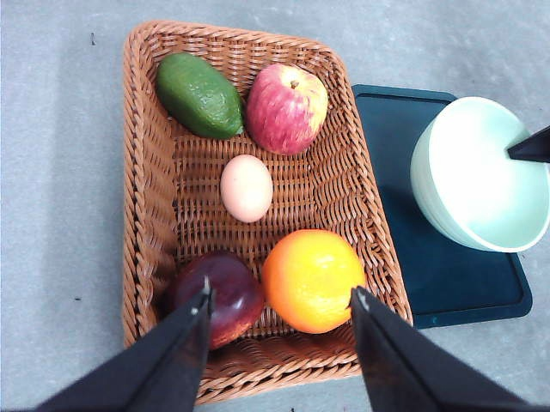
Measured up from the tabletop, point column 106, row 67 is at 0 mm.
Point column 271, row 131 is 56 mm above the tabletop.
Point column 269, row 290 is 50 mm above the tabletop.
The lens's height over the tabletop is 325 mm.
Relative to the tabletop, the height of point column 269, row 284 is 51 mm.
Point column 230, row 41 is 58 mm above the tabletop.
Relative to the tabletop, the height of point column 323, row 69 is 52 mm.
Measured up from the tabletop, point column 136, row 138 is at 65 mm.
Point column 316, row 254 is 71 mm above the tabletop.
